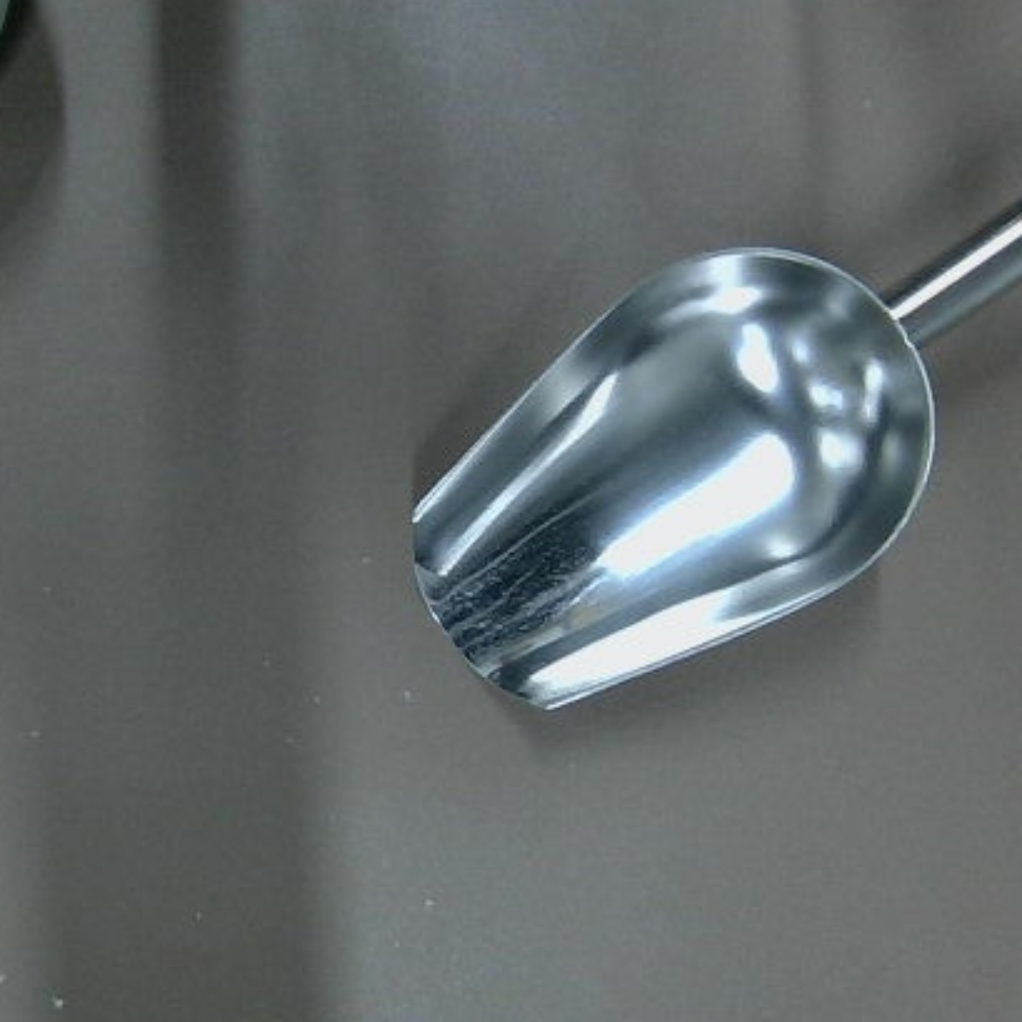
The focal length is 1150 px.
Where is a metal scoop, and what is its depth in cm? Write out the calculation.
Position in the image: (675, 476)
Edge pixels: (772, 248), (893, 541)
Span in the image = sqrt((893 - 772)^2 + (541 - 248)^2) = 317 px
Physical span ≈ 8.4 cm
Distance = focal length * physical span / span in the image = 1150 * 8.4 / 317 = 30.5 cm
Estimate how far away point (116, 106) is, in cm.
35.0
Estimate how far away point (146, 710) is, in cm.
34.9
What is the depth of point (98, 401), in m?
0.350
